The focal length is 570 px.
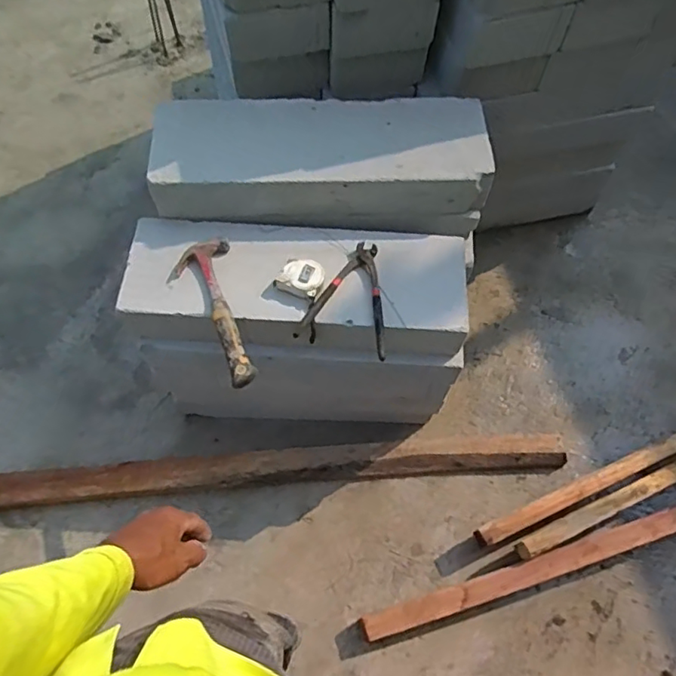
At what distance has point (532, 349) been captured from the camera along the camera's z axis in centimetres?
154.9

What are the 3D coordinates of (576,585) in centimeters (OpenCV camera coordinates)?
(52.5, 54.5, 126.6)

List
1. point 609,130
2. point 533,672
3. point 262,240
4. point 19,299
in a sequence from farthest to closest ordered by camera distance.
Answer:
point 19,299, point 609,130, point 533,672, point 262,240

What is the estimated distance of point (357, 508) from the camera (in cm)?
133.1

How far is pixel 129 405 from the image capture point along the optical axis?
1.469 m

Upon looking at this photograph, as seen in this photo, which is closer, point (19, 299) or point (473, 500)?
point (473, 500)

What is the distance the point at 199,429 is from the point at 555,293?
1.068 meters

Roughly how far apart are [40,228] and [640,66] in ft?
5.415

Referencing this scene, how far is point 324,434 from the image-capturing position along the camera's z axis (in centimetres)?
136.1

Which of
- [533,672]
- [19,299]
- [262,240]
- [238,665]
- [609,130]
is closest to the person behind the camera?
[238,665]

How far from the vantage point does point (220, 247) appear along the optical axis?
102.7 cm

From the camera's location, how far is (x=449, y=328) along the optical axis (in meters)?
0.973

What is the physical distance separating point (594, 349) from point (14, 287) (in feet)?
5.347

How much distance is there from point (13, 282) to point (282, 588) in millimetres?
1135

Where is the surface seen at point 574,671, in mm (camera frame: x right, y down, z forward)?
(491, 693, 1194)

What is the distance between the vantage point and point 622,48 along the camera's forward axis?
48.15 inches

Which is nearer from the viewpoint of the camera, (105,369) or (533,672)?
(533,672)

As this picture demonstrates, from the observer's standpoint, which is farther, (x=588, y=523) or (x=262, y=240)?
(x=588, y=523)

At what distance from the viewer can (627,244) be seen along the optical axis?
175.5 cm

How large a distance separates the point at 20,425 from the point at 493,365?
1221 millimetres

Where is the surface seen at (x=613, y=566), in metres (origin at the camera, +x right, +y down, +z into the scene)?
(0.619, 0.512, 1.286)

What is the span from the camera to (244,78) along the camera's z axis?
3.760ft

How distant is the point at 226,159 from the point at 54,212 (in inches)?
35.18
